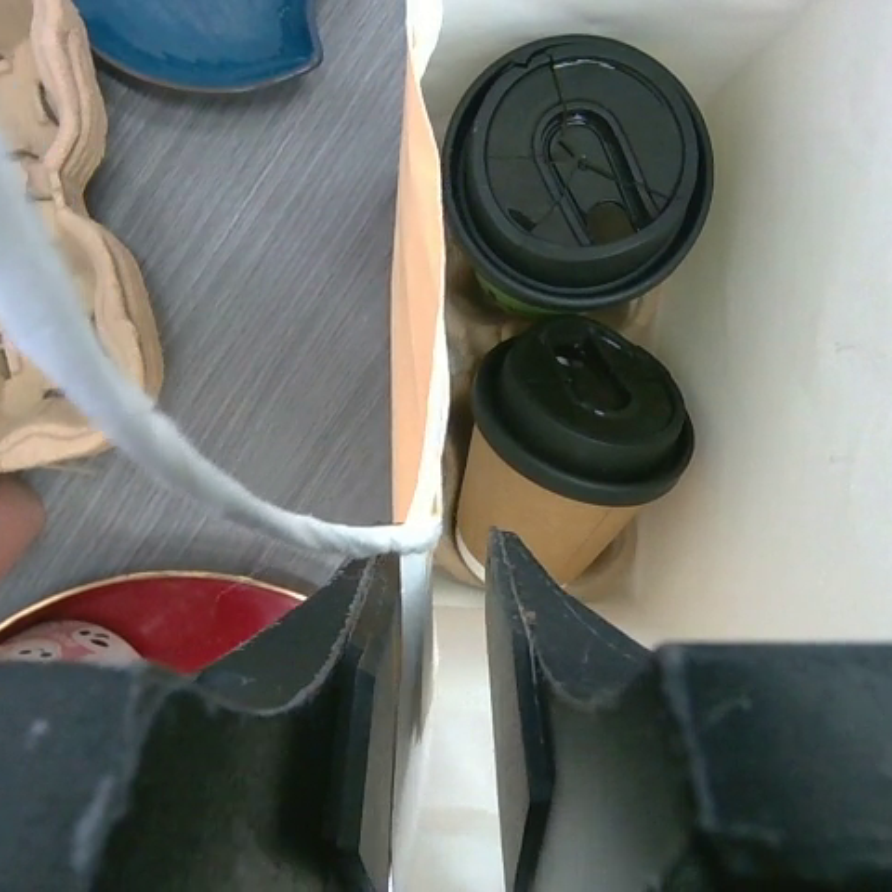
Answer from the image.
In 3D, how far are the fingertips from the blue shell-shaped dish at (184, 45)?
Looks like 298 millimetres.

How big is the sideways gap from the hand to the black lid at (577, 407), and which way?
Close to 46 millimetres to the right.

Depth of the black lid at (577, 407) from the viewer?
I'd estimate 263 millimetres.

